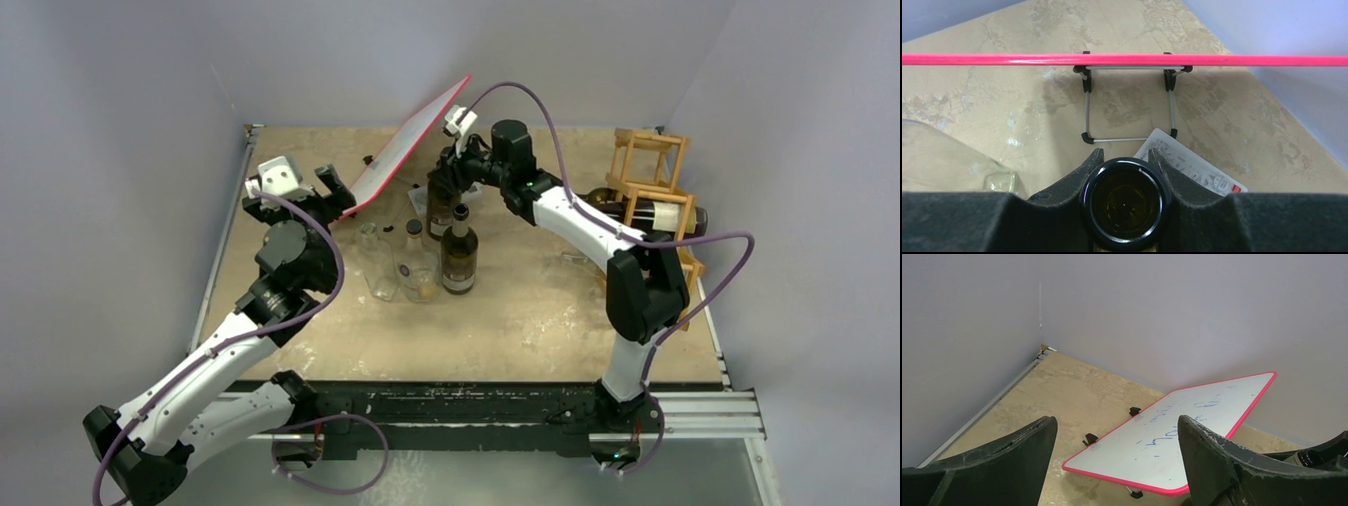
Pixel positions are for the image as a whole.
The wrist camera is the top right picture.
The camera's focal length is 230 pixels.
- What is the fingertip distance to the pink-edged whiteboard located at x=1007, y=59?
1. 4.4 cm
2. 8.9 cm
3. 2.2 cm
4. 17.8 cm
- 2.
